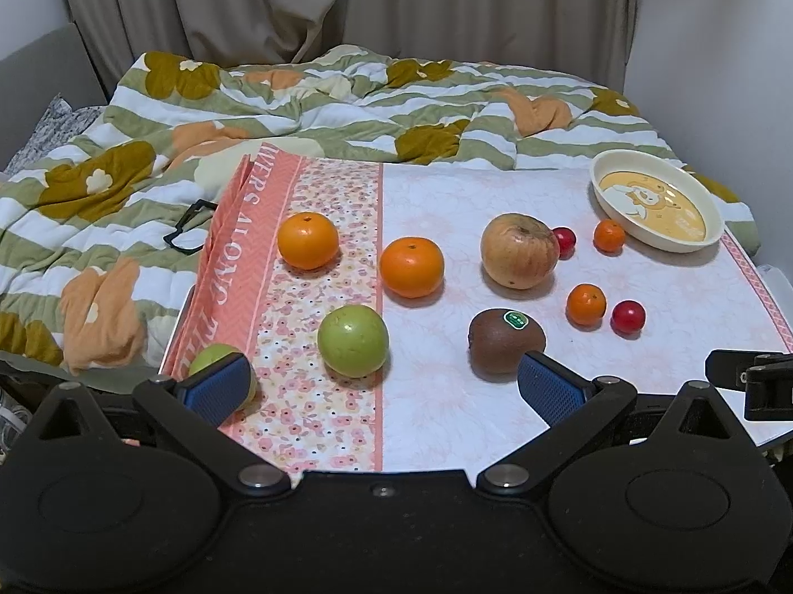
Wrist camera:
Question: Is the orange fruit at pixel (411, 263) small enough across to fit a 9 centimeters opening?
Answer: yes

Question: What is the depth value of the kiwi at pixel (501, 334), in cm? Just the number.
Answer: 30.1

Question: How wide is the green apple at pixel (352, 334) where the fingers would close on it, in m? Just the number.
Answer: 0.052

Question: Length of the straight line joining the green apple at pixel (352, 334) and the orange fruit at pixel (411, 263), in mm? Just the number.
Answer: 91

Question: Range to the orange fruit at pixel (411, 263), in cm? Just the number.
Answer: 35.7

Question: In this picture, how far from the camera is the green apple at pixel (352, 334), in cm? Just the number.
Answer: 29.7

